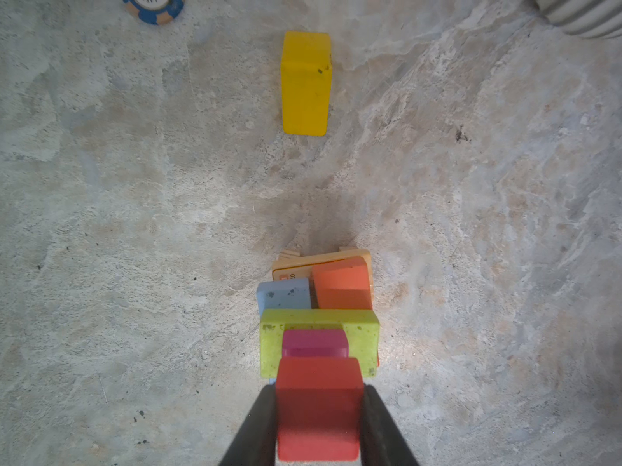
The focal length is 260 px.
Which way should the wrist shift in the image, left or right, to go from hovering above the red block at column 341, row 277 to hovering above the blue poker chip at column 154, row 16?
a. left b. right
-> a. left
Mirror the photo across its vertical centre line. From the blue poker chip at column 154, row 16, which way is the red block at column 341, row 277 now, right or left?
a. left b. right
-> a. left
